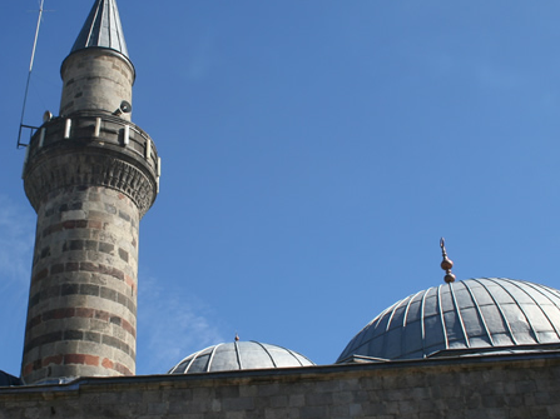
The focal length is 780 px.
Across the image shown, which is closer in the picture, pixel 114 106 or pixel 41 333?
pixel 41 333

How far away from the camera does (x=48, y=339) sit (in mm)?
11694

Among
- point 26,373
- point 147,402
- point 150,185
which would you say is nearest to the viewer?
point 147,402

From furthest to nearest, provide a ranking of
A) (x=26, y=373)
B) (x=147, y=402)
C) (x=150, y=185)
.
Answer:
(x=150, y=185)
(x=26, y=373)
(x=147, y=402)

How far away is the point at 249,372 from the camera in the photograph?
927 centimetres

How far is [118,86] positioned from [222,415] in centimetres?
810

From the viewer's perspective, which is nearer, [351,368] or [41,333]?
[351,368]

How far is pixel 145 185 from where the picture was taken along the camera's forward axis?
1415 centimetres

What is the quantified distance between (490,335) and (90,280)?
6474 millimetres

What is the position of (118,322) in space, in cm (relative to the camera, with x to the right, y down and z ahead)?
(-257, 179, 1220)

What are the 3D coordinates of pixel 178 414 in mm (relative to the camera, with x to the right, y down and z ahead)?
(-1194, 2422, 9085)

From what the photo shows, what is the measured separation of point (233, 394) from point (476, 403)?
2782 millimetres

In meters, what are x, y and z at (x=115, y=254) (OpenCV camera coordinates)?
(-2.73, 0.75, 12.79)

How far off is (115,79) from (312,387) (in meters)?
8.30

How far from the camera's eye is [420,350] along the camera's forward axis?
13.1 meters

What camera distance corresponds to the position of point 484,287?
1425 cm

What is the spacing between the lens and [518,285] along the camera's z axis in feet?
47.1

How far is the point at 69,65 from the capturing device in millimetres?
15305

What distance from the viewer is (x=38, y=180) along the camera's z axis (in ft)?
44.7

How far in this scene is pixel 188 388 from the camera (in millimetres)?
9228

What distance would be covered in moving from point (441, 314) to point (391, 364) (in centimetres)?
457

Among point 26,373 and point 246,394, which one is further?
point 26,373

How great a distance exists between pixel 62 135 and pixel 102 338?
12.9ft
